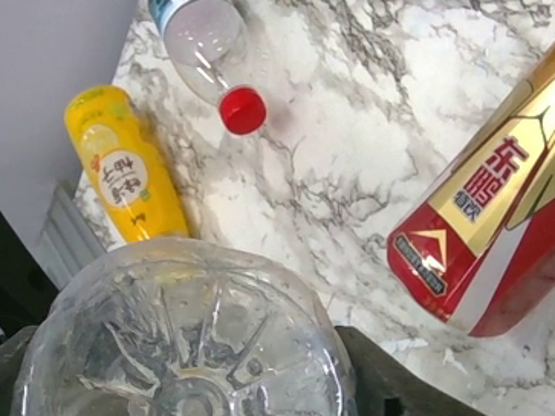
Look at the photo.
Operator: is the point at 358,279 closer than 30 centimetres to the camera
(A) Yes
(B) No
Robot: (B)
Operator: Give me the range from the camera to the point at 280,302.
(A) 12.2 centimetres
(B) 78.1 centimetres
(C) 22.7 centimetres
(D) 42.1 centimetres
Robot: (A)
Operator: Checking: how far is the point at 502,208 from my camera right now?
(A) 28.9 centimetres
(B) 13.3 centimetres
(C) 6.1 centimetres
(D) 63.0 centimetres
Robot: (A)
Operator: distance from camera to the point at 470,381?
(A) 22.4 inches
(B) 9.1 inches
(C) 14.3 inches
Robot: (C)
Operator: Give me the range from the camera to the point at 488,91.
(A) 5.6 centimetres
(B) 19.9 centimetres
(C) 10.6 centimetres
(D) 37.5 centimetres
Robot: (D)
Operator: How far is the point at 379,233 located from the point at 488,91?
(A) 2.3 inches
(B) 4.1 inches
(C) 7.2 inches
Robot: (B)
